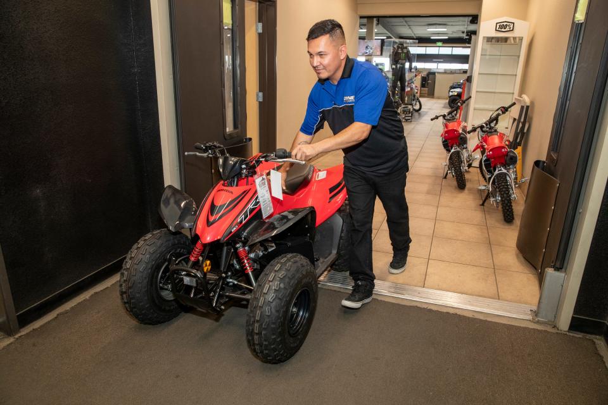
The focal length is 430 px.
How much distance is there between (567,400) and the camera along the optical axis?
6.33 feet

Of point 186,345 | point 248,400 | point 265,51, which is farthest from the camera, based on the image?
point 265,51

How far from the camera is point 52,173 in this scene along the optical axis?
2.41 m

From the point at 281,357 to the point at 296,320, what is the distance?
22 cm

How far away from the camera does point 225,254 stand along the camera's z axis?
2.17 meters

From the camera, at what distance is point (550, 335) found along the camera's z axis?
2.40m

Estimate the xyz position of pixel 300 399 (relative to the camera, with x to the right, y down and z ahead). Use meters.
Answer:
(-0.02, 0.89, 1.92)

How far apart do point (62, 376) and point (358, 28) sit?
954 cm

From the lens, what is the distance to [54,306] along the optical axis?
257 cm

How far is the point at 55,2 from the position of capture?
2.32 metres

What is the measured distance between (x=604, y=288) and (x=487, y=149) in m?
2.39

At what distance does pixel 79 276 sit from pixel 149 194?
2.49ft

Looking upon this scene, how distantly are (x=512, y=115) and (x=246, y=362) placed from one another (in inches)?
234

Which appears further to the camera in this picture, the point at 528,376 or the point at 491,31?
the point at 491,31

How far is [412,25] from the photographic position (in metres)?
18.9

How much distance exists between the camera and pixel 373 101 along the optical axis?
2.25 m

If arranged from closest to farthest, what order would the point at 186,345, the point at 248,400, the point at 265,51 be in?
the point at 248,400 → the point at 186,345 → the point at 265,51

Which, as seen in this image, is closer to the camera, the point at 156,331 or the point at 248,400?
the point at 248,400

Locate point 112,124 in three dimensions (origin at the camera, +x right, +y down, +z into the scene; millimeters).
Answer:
(-1261, -511, 2803)

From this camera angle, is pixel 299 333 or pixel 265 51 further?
pixel 265 51

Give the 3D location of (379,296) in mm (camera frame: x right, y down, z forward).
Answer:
(497, 623, 2822)

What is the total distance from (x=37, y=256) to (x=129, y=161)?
0.88 metres

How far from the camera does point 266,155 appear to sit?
2199mm
